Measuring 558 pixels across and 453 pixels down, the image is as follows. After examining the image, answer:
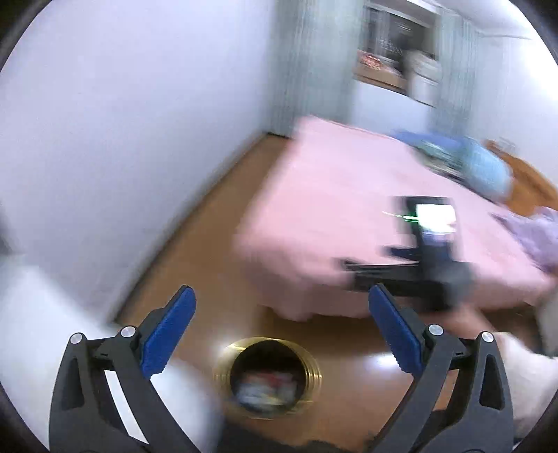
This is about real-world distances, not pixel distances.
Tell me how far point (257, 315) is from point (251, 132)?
184.5 centimetres

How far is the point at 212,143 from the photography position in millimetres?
1353

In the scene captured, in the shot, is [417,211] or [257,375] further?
[257,375]

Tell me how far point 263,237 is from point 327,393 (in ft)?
2.088

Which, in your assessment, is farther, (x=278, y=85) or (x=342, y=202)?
(x=278, y=85)

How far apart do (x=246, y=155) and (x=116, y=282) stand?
70.35 inches

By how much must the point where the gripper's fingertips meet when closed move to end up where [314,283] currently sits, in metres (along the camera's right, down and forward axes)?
(0.102, 0.132, 0.477)

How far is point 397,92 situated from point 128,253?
314.9cm

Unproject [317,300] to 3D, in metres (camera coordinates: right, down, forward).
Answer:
(0.124, 0.239, 0.658)

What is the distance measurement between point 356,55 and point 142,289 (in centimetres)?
306.4

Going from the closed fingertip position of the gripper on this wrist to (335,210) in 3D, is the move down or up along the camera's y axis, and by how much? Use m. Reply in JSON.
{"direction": "up", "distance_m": 0.093}

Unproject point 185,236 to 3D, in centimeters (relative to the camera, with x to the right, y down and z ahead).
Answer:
(-55.8, 5.8, 118.9)

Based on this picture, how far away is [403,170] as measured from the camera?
3.983ft

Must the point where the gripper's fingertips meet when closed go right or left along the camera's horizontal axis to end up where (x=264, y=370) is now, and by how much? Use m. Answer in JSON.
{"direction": "left", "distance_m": 0.051}

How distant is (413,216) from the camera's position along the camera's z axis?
0.212 meters

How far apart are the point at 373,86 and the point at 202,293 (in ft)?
9.279

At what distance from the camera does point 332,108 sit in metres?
2.394

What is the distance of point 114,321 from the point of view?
0.669m

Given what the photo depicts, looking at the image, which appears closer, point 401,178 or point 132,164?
point 132,164

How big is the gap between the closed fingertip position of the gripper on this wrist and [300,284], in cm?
51.3

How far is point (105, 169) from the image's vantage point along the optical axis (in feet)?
1.790

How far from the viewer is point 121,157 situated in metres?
0.612

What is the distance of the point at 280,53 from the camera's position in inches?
80.53

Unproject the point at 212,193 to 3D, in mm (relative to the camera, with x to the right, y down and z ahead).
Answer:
(-507, -246, 1558)

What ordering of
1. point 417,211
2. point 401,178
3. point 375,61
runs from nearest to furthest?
1. point 417,211
2. point 401,178
3. point 375,61

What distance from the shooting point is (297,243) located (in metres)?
0.629

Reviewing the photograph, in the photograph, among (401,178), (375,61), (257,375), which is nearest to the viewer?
(257,375)
